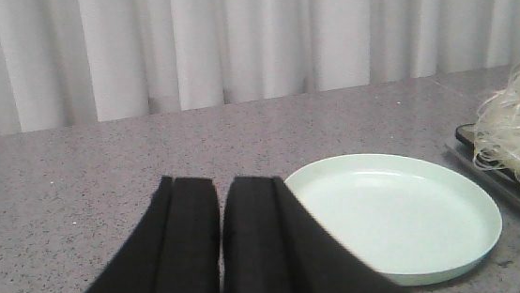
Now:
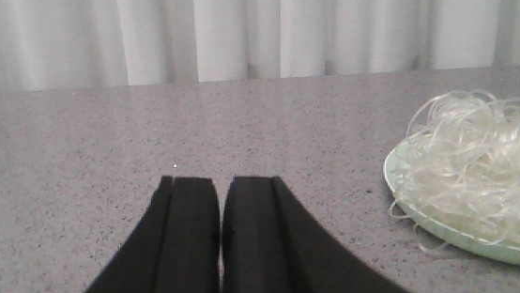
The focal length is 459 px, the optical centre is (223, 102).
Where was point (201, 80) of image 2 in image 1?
[101, 119]
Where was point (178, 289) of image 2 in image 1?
on the gripper
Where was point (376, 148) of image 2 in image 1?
hidden
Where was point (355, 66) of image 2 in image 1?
[251, 92]
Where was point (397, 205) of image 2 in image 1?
hidden
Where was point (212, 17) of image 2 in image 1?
[107, 56]
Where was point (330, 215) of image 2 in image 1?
hidden
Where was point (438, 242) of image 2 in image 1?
hidden
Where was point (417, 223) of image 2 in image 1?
hidden
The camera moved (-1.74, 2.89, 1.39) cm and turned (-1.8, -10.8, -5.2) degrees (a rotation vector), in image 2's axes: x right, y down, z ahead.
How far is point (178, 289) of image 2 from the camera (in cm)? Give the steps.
Match in image 1: it moves with the camera, so can't triangulate
Depth by eye ≈ 7.5 cm
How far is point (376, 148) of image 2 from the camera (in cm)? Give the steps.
Match in image 1: hidden, so can't triangulate
Depth by eye ≈ 47.7 cm
